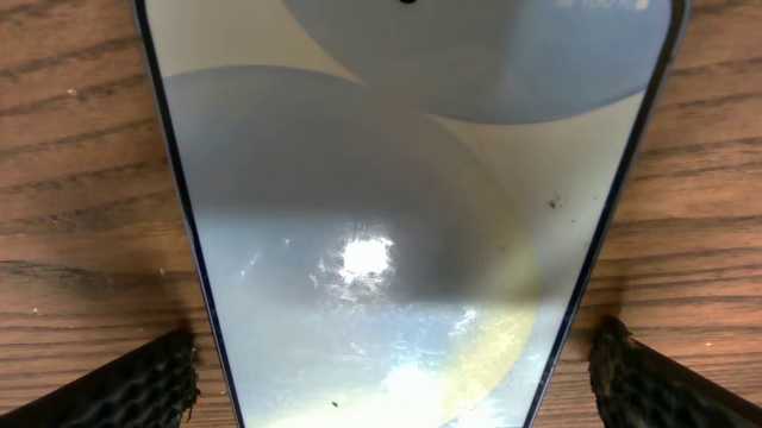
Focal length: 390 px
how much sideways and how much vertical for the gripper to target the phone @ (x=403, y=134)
0.5 cm right, then 5.5 cm up

